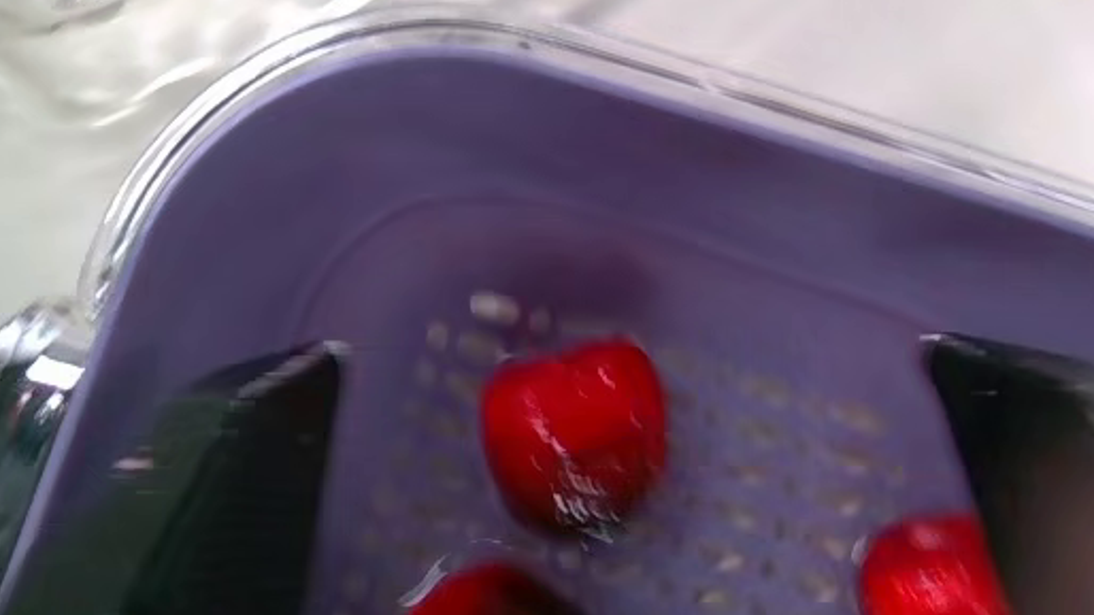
the red cherry at (573, 424) width (real) ... 3.1 cm
the red cherry at (573, 424) z-depth ... 13.7 cm
